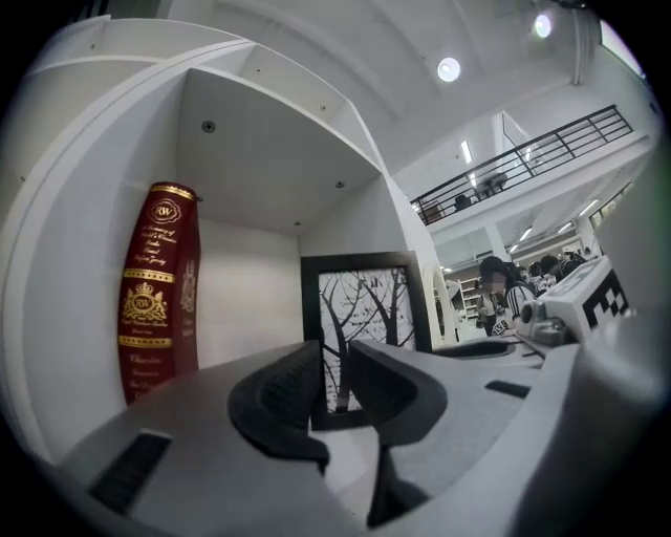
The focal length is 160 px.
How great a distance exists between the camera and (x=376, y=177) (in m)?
0.217

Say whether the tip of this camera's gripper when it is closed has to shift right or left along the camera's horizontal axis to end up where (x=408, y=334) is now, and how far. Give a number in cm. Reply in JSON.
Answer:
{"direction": "right", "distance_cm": 5.5}

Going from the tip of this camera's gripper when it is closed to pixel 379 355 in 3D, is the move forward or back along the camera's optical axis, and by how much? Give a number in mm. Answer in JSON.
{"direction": "back", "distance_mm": 31}

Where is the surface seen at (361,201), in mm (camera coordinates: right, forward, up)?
(41, 236, 101)

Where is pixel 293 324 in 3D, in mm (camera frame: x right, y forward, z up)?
(-85, 304, -119)

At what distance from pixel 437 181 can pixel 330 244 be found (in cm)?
512.7

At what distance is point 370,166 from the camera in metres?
0.198

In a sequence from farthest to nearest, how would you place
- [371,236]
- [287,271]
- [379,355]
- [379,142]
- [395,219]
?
[379,142] → [287,271] → [371,236] → [395,219] → [379,355]

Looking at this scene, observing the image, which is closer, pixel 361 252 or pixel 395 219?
pixel 395 219

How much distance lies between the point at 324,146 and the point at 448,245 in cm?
384.5

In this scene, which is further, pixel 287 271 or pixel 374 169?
pixel 287 271

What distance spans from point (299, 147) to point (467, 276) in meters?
4.734

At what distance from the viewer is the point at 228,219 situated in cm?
25.7

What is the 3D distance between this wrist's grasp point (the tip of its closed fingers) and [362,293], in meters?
0.038

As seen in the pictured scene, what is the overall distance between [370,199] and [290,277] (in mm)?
222

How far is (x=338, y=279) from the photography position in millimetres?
128

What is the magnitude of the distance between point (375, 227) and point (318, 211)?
0.122 metres

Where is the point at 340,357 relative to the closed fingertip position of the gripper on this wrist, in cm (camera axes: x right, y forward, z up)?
(-0.4, 0.0, -1.6)

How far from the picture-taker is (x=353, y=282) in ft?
0.422

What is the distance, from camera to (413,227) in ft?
3.993

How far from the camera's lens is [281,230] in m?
0.327

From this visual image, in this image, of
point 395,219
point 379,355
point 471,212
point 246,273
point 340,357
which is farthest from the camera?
point 471,212

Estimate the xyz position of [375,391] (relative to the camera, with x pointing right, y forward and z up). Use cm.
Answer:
(2.2, 7.2, -6.9)

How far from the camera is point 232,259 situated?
0.261 metres

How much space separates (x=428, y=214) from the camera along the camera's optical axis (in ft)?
11.098

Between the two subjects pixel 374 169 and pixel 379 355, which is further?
pixel 374 169

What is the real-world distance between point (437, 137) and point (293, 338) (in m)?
5.159
